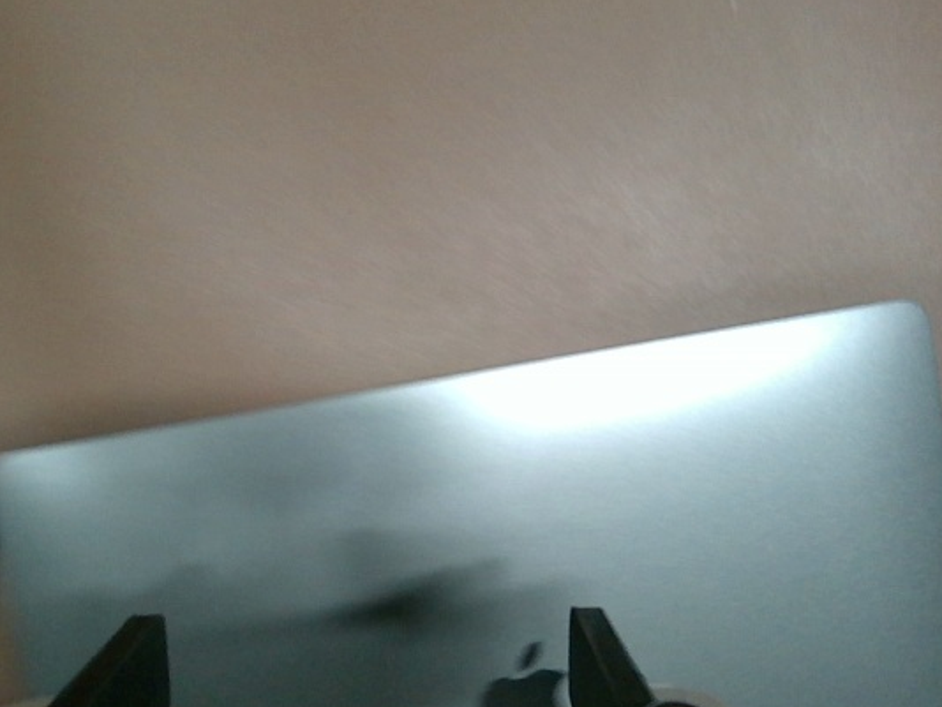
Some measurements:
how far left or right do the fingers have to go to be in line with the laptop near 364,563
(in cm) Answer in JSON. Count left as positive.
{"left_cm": 0.6}
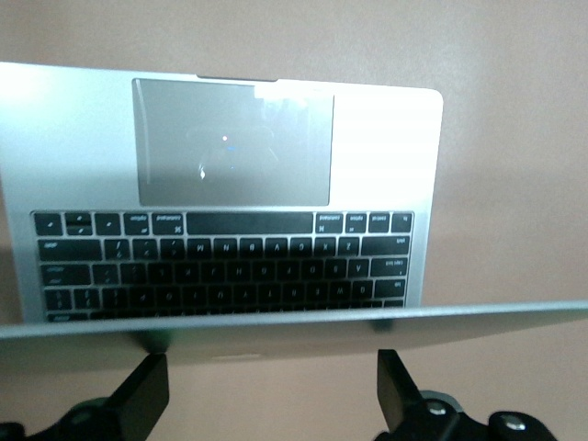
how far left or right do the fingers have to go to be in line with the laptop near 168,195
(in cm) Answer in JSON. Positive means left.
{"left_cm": 8.0}
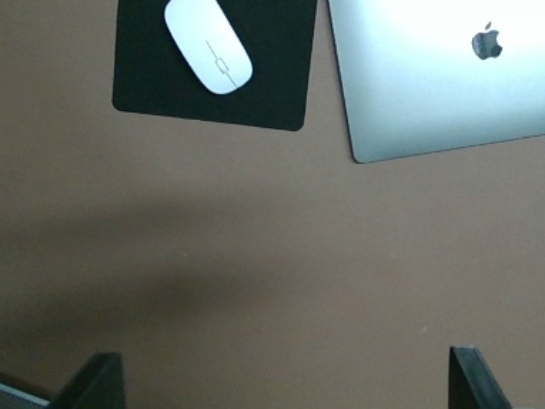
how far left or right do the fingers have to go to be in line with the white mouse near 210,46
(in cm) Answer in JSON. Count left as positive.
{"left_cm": 10.6}
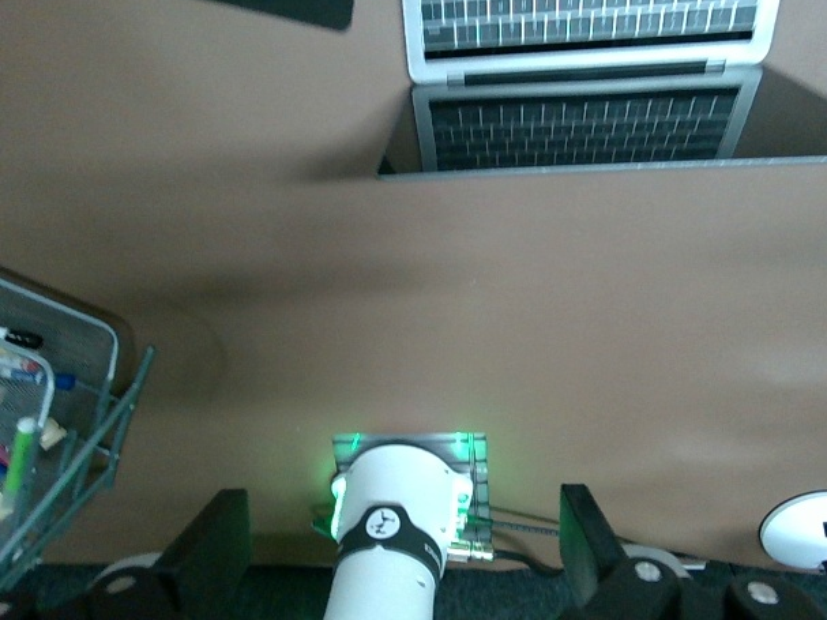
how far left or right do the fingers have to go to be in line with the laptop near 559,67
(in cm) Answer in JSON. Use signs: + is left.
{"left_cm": -11.2}
